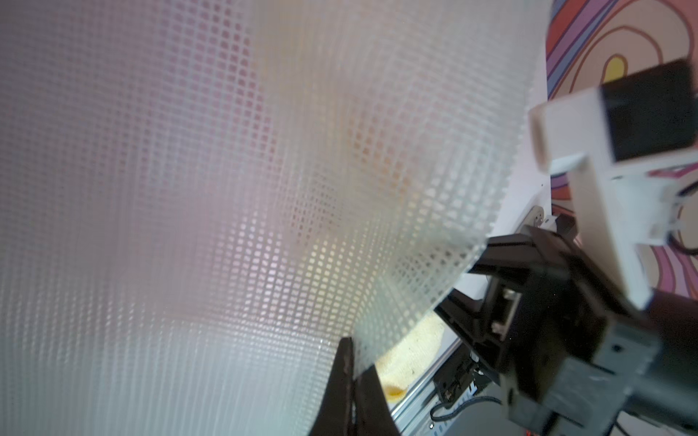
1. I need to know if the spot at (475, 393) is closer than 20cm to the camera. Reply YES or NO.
NO
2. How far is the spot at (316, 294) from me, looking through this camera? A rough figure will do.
about 12cm
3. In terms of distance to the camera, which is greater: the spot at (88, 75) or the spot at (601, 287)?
the spot at (601, 287)
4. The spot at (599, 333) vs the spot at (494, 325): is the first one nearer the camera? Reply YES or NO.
YES
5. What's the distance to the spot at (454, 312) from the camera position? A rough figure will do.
about 15cm
